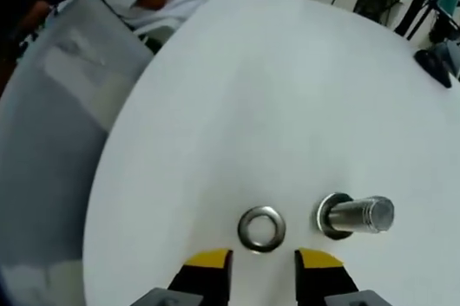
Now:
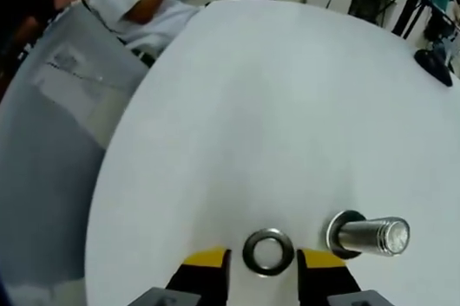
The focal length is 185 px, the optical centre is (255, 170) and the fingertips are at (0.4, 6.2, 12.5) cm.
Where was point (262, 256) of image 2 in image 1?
[255, 233]
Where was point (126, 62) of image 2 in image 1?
[133, 48]
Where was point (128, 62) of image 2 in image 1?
[135, 48]
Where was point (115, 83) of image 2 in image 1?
[120, 68]
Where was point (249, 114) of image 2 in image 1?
[250, 103]
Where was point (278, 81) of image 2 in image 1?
[279, 73]
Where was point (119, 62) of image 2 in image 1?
[126, 48]
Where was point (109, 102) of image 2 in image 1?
[113, 87]
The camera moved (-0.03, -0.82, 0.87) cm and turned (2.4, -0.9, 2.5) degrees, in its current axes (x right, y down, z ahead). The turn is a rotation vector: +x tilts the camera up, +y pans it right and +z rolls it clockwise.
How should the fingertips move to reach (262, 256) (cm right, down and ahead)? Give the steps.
Match in image 1: (255, 233)
Lens distortion: too large to triangulate
Depth by eye ≈ 12.0 cm
Right of the camera ≈ 0.4 cm
Down from the camera ≈ 6.1 cm
From the fingertips = (right, down, depth) - fingertips = (0.4, 6.1, 12.0) - (0.4, 6.2, 12.5) = (0.0, -0.1, -0.5) cm
If I closed now, would that point be between the fingertips? yes
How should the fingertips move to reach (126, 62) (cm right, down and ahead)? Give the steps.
Match in image 1: (133, 48)
Lens distortion: too large to triangulate
Depth by eye ≈ 16.0 cm
Right of the camera ≈ -16.5 cm
Down from the camera ≈ -13.7 cm
From the fingertips = (right, down, depth) - fingertips = (-16.5, -13.7, 16.0) - (0.4, 6.2, 12.5) = (-16.9, -19.9, 3.5) cm
If I closed now, would that point be between the fingertips? no
